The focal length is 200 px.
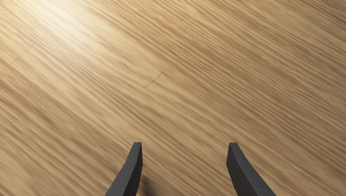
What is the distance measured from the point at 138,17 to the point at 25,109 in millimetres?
142

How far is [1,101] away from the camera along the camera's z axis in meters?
0.156

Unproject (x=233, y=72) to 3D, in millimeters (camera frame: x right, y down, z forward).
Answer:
(65, -28, 215)

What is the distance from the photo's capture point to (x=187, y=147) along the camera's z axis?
0.169 metres

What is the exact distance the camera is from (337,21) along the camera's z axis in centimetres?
30.0

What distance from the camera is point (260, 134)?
0.188m

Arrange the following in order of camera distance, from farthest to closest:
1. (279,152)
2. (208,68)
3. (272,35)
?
(272,35)
(208,68)
(279,152)

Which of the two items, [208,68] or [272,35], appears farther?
[272,35]

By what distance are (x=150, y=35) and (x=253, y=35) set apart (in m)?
0.129

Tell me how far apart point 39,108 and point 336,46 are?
1.170 feet

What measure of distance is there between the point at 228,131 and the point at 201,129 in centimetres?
2.6

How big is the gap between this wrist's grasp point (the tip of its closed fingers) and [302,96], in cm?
15.8

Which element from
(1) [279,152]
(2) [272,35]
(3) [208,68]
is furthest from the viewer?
(2) [272,35]

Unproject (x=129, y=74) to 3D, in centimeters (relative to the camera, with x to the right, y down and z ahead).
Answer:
(-4.1, -2.2, 18.9)

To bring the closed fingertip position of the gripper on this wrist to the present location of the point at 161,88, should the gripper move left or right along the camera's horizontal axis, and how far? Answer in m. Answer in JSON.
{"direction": "left", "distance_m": 0.020}

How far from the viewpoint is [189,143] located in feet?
0.560

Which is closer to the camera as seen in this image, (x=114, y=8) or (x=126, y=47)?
(x=126, y=47)

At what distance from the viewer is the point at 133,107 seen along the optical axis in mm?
175

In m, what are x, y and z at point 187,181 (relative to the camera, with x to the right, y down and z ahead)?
(0.011, 0.065, 0.157)

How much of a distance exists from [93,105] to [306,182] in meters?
0.197

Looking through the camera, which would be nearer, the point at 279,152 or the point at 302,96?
the point at 279,152

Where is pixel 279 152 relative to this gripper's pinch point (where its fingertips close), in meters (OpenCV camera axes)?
(0.088, 0.010, 0.037)

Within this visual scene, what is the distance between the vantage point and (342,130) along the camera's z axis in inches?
8.25

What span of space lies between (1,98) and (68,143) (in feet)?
0.213

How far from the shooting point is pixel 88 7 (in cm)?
21.6

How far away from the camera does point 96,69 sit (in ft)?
0.605
